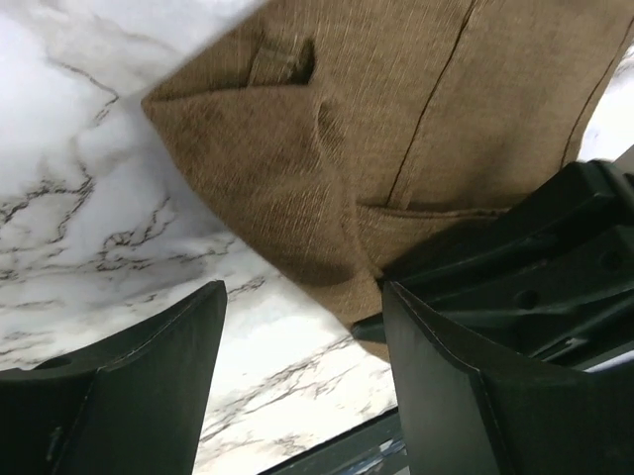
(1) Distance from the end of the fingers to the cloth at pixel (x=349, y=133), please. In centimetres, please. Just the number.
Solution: 6.5
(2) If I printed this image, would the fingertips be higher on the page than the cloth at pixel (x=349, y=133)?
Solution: no
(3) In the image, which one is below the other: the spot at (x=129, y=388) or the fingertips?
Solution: the spot at (x=129, y=388)
